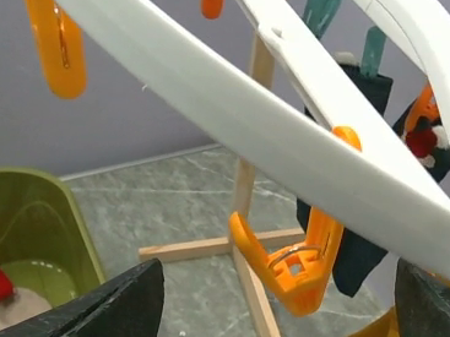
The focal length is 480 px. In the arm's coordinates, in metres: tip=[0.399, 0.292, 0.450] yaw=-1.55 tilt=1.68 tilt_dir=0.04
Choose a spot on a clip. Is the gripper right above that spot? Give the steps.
Clip: at (324, 3)
Going straight down, the gripper lands: below the picture
Gap right in the picture ≈ 0.014 m
Gap up in the picture ≈ 0.155 m
Picture right, in the arm's axes = (cos(yaw), sin(yaw)) = (cos(-1.55), sin(-1.55)) = (0.021, -1.000)
Picture up, in the arm's axes = (-sin(yaw), cos(yaw)) = (1.000, 0.021)
Move = gap right * picture right + gap up * picture up = 0.014 * (0.021, -1.000) + 0.155 * (1.000, 0.021) = (0.155, -0.011) m
Goal = tip + move = (0.399, 0.292) + (0.155, -0.011) = (0.554, 0.281) m
Length of the move = sqrt(0.155^2 + (-0.011)^2) = 0.155 m
Lined up (within 0.02 m)? 0.155 >= 0.02, so no
